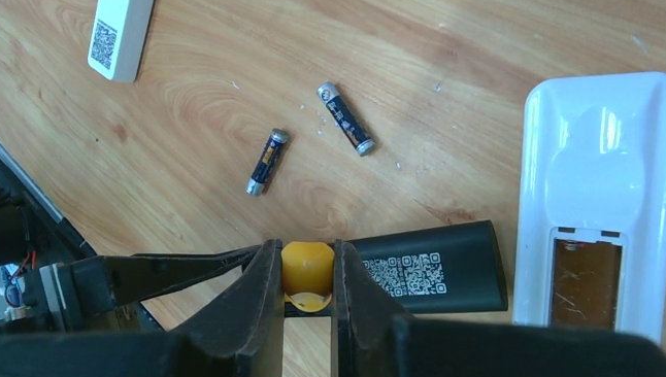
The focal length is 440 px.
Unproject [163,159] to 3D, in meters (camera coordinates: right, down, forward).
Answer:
(-0.123, -0.021, 0.314)

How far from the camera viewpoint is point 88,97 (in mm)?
356

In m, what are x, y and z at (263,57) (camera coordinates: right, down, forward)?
(-0.041, -0.076, 0.258)

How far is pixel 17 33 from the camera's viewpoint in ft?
1.342

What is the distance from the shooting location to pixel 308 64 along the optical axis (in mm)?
242

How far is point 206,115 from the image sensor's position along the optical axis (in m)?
0.287

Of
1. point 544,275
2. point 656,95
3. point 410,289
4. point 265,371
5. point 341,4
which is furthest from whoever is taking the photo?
point 341,4

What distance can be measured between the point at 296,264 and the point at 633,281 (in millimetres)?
121

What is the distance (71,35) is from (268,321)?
0.380m

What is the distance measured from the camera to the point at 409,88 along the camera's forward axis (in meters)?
0.215

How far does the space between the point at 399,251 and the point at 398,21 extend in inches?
4.31

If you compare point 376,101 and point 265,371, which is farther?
point 376,101

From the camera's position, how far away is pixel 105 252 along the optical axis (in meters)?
0.368

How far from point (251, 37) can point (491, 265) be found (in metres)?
0.182

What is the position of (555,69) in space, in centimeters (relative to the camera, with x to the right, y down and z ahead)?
(8.8, -4.7, 18.3)

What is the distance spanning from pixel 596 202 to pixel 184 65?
0.250m

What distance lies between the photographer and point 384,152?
0.737ft

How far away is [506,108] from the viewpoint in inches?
7.61

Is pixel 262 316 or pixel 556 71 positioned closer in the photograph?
pixel 262 316

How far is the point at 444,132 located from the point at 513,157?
0.032 m

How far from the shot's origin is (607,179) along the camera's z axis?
159mm

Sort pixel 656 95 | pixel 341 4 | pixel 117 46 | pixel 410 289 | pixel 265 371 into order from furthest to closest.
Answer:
pixel 117 46 → pixel 341 4 → pixel 410 289 → pixel 656 95 → pixel 265 371

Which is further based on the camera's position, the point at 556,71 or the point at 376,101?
the point at 376,101
